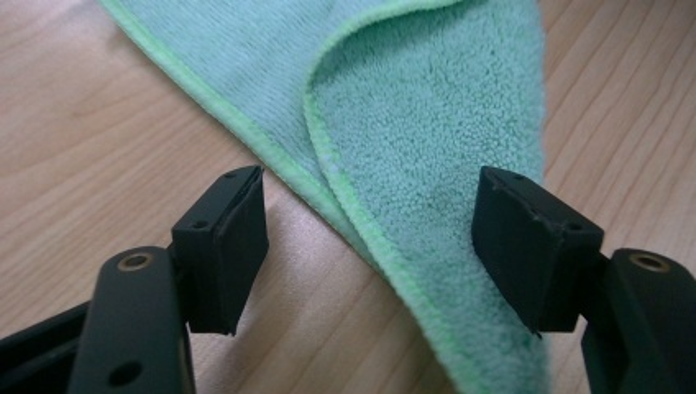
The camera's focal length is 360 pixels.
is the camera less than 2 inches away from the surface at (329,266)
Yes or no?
no
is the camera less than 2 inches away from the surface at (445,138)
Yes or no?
no
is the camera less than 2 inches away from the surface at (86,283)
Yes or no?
no
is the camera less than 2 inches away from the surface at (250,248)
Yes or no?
no
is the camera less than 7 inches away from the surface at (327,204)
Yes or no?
yes
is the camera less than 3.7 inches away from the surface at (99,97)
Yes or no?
no
